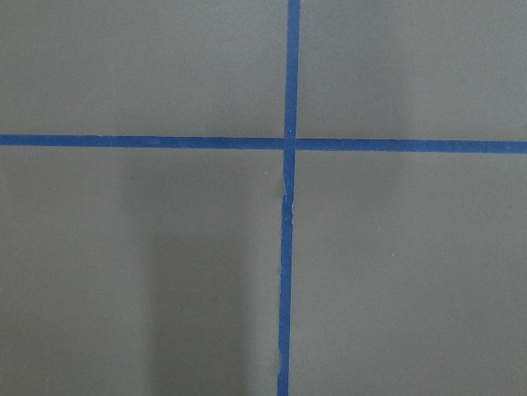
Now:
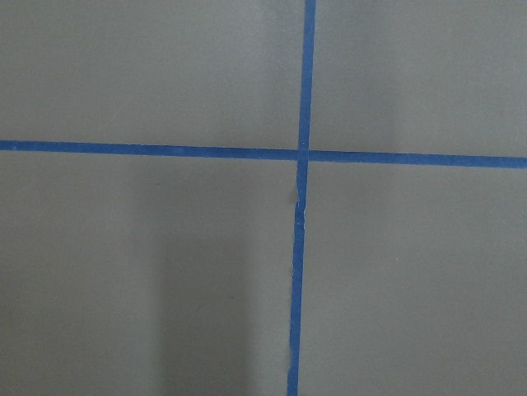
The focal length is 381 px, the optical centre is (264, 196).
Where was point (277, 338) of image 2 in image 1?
[266, 341]
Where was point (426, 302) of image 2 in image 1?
[424, 300]
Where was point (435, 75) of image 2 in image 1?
[434, 52]
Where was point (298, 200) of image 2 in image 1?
[285, 192]
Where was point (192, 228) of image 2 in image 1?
[171, 225]
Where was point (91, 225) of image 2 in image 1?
[64, 224]
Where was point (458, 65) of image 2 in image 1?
[460, 40]
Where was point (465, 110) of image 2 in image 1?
[468, 91]
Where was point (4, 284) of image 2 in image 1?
out of view
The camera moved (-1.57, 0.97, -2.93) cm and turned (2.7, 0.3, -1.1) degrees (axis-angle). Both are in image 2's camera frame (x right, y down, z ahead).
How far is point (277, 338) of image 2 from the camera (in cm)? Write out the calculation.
In image 1: (266, 341)
Lens distortion: small
Without the rotation = (266, 341) rotated by (-2.7, -0.3, 1.1) degrees = (261, 362)
Shift in y = 362 - 338 = 24 px
Pixels from centre = 362 - 196 = 166 px
Depth = (focal length * move down - pixels from centre * move ahead) / shift = (381 * 0.97 - 166 * (-2.93)) / 24 = (369.57 - (-486.38)) / 24 = 855.95 / 24 = 35.7 cm
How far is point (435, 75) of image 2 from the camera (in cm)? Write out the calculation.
In image 1: (434, 52)
Lens distortion: small
Without the rotation = (434, 52) rotated by (-2.7, -0.3, 1.1) degrees = (431, 76)
Shift in x = 431 - 435 = -4 px, too small to triangulate
Depth by eye: about 35.8 cm
